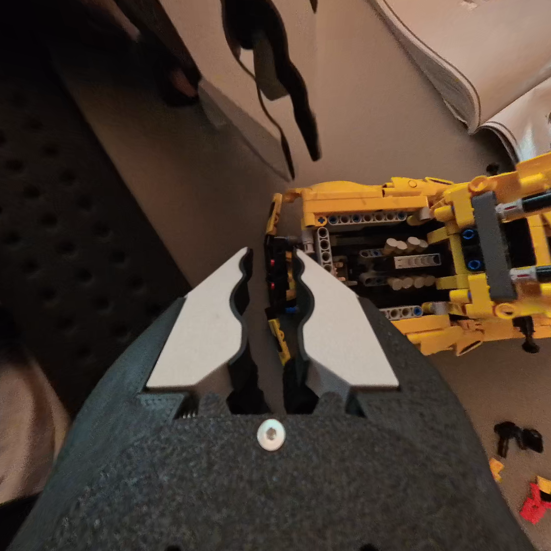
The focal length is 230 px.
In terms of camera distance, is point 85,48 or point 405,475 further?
point 85,48

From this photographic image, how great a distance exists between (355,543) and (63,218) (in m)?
0.209

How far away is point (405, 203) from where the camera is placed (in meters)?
0.153

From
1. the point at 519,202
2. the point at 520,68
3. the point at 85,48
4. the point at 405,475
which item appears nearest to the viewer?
the point at 405,475

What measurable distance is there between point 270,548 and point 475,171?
30.1 centimetres

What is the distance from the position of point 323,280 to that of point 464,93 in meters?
0.248

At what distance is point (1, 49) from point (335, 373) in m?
0.296

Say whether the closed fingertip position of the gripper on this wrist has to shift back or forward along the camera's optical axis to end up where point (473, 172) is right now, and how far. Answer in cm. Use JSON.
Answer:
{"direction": "forward", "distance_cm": 6.7}

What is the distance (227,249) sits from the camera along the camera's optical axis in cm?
18.4

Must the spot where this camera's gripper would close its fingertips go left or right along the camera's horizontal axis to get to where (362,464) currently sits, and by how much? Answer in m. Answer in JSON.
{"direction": "right", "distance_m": 0.018}

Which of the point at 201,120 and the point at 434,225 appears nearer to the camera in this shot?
the point at 434,225

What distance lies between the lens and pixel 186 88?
0.134m

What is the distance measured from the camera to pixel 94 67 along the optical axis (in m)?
0.187

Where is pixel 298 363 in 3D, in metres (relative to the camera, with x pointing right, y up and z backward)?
(0.008, -0.029, -0.076)

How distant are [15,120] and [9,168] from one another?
0.114ft

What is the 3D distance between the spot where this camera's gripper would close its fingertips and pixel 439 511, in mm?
129

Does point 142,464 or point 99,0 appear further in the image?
point 99,0

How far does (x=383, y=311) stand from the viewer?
14.7 cm

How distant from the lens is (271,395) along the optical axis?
174 millimetres

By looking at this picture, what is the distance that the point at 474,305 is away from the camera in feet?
0.391

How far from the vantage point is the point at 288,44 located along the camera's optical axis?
0.375 feet

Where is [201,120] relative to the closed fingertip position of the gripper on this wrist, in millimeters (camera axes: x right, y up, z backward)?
(-61, 114, -41)

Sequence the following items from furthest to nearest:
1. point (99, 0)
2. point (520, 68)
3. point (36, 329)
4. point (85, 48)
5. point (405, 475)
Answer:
point (520, 68)
point (85, 48)
point (99, 0)
point (36, 329)
point (405, 475)

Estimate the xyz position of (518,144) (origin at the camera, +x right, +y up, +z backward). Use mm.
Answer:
(217, 117, -206)

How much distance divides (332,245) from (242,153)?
0.110 meters

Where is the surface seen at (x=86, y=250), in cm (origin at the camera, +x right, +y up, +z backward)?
(-12.5, 1.7, -15.3)

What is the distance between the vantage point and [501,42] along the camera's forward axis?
219mm
